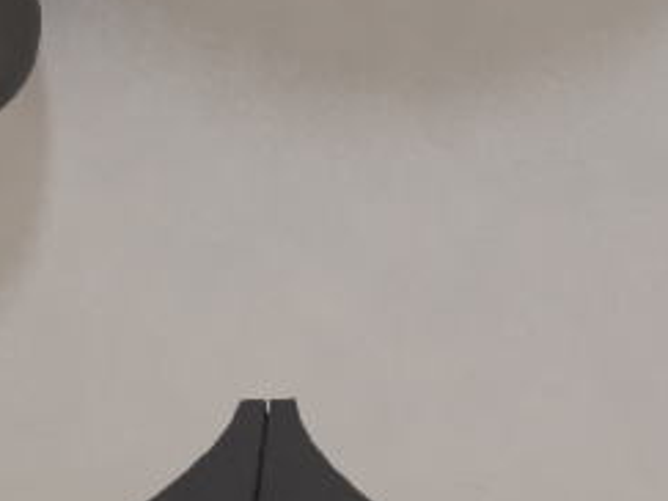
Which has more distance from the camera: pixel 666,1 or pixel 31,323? It's pixel 31,323.
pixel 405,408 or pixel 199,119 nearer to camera Pixel 199,119, I think.
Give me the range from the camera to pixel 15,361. The depth is 9.6 inches.
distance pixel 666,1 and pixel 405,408 Around 4.9 inches.
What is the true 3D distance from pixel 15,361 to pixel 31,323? roughly 0.7 inches
